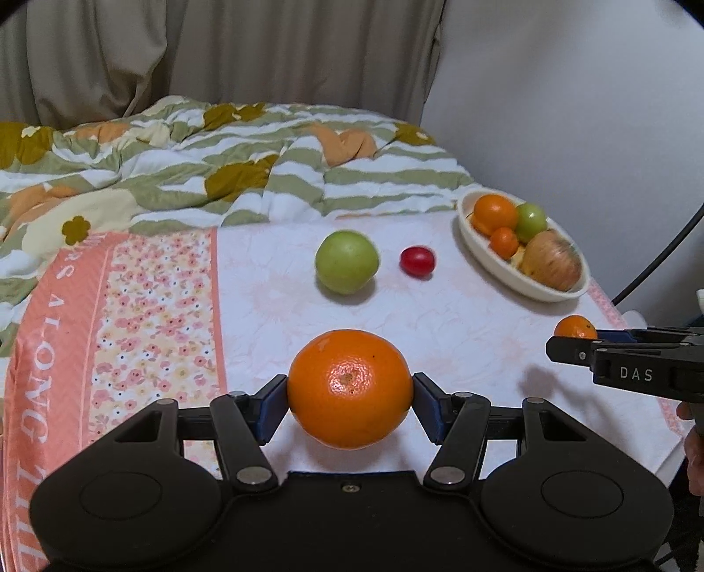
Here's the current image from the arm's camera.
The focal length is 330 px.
Prompt: Give the 3D distance separating the white floral tablecloth at (462, 317) and the big orange at (351, 390). [cm] Digits only.
Response: 19.9

Prompt: Camera distance of the big orange at (351, 390), in cm? Digits only.
Response: 12.8

Prompt: Is it the case that the spot at (250, 92) is closer to the camera than the white floral tablecloth at (462, 317)? Reply YES or NO.
Response: NO

Prompt: Between the spot at (388, 409) and the spot at (415, 362), which is further from where the shot was taken?
Response: spot at (415, 362)

Prompt: Let me know the depth of the spot at (352, 185). [cm] Digits only.
Response: 78.2

Prompt: Which object, the spot at (203, 264) or the spot at (285, 537), has more distance to the camera?
Response: spot at (203, 264)

Prompt: Tell me the distance from the viewpoint to the spot at (608, 438). [cm] Digits only.
Response: 23.5

